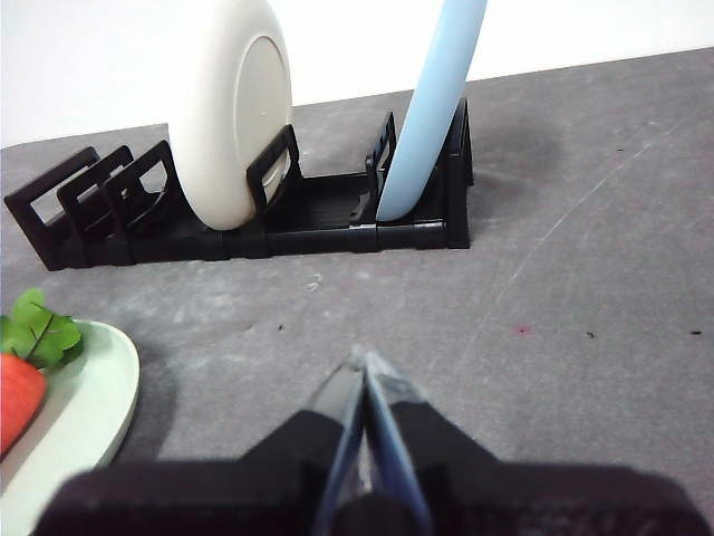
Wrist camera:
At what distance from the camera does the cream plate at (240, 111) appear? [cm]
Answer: Around 35.5cm.
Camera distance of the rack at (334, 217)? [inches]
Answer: 17.8in.
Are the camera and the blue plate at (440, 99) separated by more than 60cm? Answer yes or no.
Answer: No
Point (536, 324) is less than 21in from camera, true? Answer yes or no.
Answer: Yes
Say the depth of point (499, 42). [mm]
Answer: About 679mm.
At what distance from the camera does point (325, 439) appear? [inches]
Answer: It's roughly 3.4in from the lens.
